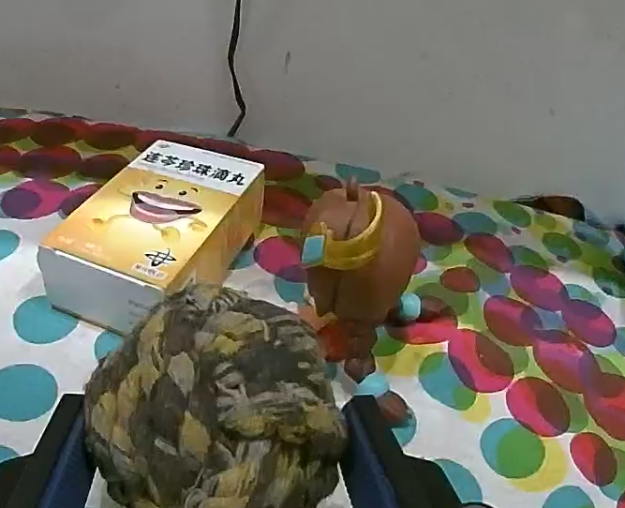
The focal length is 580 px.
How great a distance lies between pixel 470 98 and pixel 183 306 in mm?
235

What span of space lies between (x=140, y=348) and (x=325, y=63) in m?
0.224

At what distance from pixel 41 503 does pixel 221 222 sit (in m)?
0.136

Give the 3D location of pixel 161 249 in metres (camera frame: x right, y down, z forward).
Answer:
(-0.049, -0.001, 0.183)

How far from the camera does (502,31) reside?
0.878 ft

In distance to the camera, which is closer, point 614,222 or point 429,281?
point 429,281

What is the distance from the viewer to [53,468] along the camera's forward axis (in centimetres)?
8.3

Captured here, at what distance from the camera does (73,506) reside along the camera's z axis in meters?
0.088

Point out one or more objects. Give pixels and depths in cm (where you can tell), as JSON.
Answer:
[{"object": "yellow medicine carton", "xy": [157, 224], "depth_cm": 19.4}, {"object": "braided rope ball", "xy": [215, 431]}]

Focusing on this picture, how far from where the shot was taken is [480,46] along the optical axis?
0.899 ft

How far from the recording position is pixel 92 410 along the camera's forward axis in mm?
97

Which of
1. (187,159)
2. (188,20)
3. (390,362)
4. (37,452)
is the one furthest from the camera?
(188,20)

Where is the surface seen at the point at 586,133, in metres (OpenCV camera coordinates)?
(0.157, -0.067, 0.296)

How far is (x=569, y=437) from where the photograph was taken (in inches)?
7.48

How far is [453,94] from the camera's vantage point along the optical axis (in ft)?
0.955

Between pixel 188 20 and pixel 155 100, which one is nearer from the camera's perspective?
pixel 188 20

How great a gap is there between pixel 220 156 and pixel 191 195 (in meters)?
0.031

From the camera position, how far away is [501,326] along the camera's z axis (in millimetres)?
230
